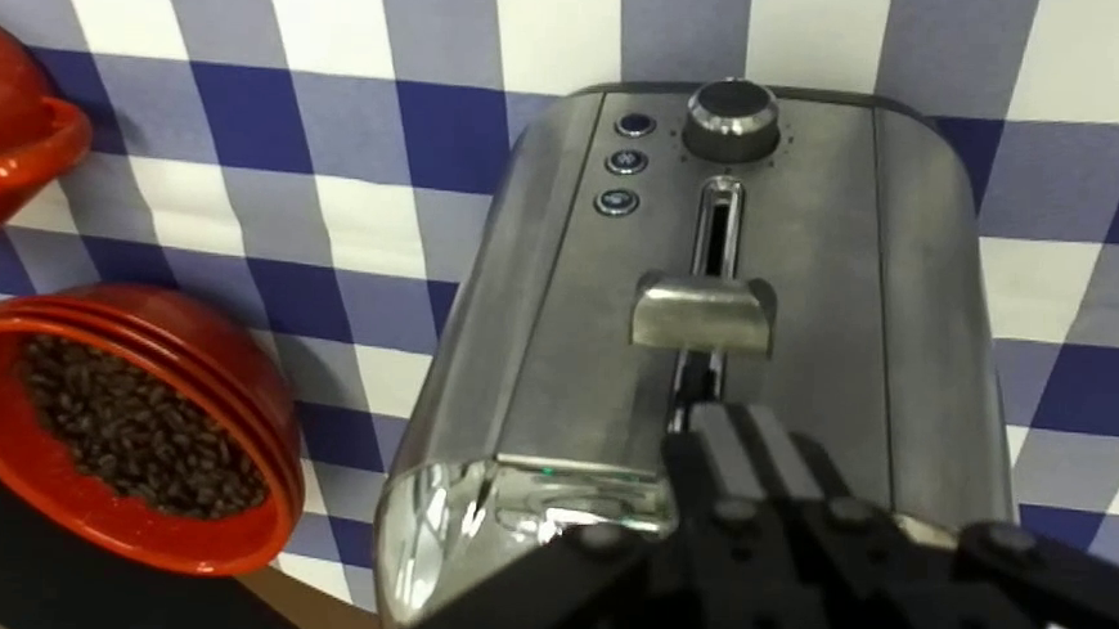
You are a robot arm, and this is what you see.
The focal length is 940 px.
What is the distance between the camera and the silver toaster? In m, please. 0.241
